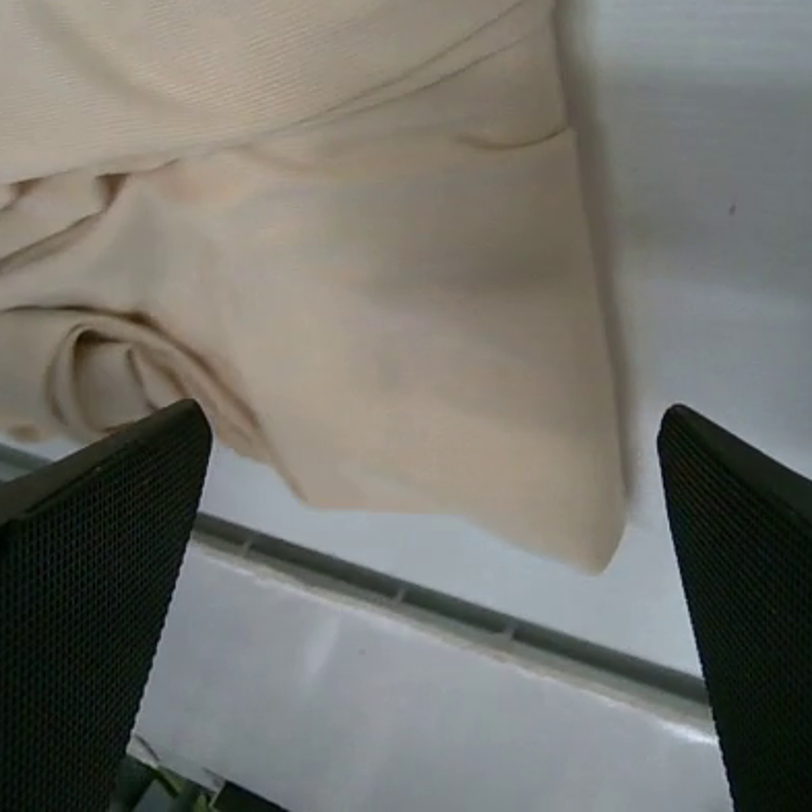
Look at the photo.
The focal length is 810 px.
> Where is the trousers seen at [259, 172] left-right relative to the gripper fingers, and how far? Roughly is fine.
Left 2 inches.
> How should I move, left or right, to get my gripper in line with the metal rail seen at [424, 606]?
Left.
> Distance from the jaw tips to the trousers seen at [259, 172] along the approach axis? Roughly is fine.
4 inches.
